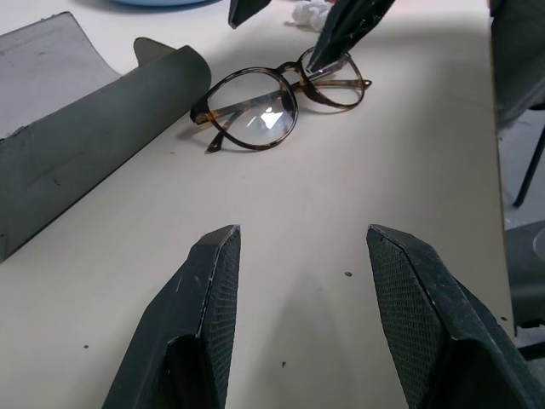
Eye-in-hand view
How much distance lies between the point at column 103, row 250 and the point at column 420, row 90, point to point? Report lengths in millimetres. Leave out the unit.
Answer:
221
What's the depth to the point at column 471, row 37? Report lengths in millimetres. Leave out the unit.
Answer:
303
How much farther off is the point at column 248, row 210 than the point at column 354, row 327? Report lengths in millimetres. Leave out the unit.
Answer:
40
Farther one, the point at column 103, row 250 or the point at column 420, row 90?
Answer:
point at column 420, row 90
